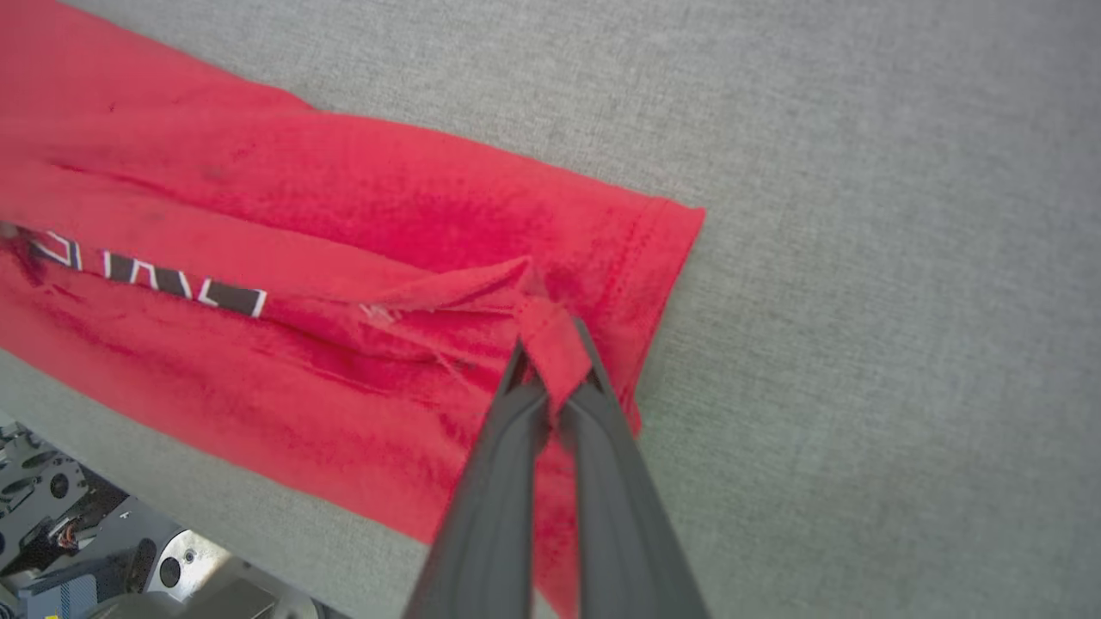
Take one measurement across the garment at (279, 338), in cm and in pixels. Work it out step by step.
Physical size: about 13.8 cm
Endpoints: (239, 464), (351, 117)
Size in pixels = sqrt((351 - 239)^2 + (464 - 117)^2) = 365 px
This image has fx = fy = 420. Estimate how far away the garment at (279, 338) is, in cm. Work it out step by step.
Distance from the camera = focal length * physical size / size in pixels = 420 * 13.8 / 365 = 15.9 cm
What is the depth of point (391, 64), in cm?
16.0
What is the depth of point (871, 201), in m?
0.138
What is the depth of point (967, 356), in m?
0.131
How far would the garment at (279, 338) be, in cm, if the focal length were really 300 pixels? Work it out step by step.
Distance from the camera = focal length * physical size / size in pixels = 300 * 13.8 / 365 = 11.3 cm
